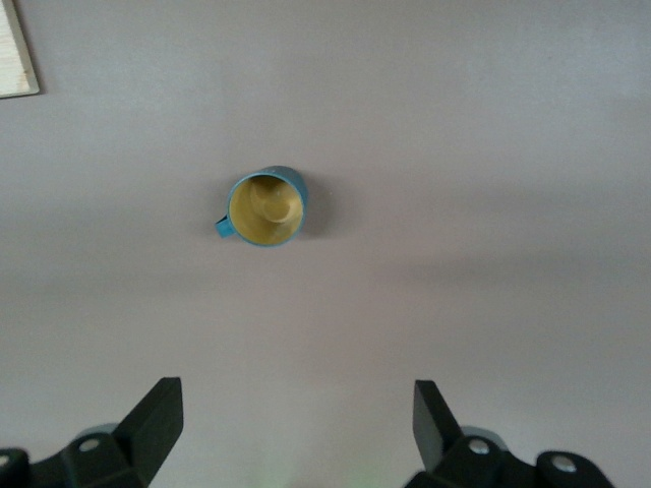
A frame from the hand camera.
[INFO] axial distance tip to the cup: 35.9 centimeters.
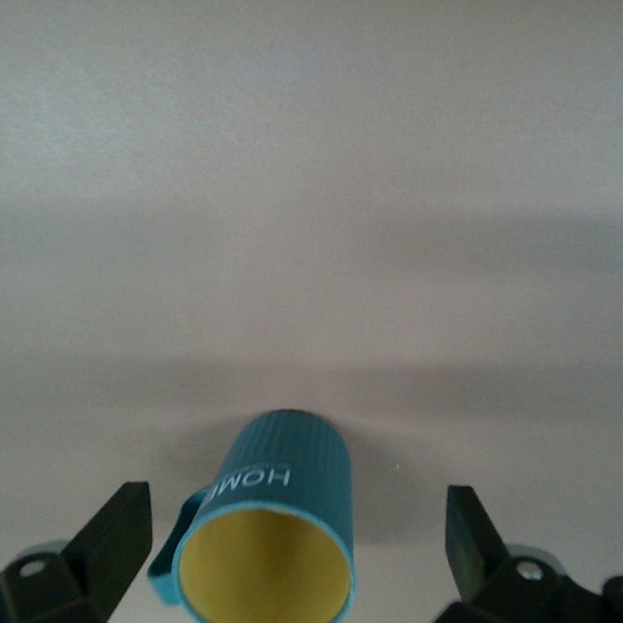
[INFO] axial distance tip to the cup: 12.1 centimeters.
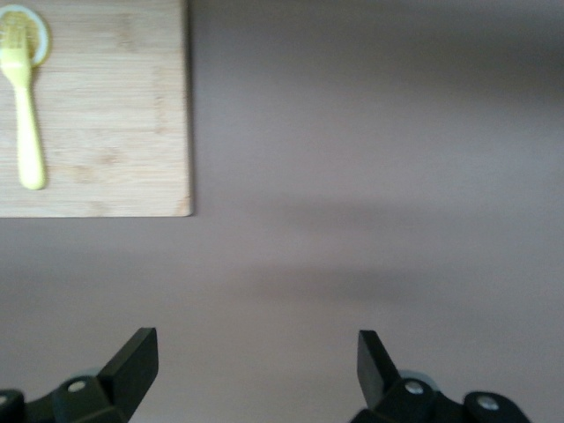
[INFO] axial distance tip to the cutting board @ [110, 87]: 20.4 centimeters.
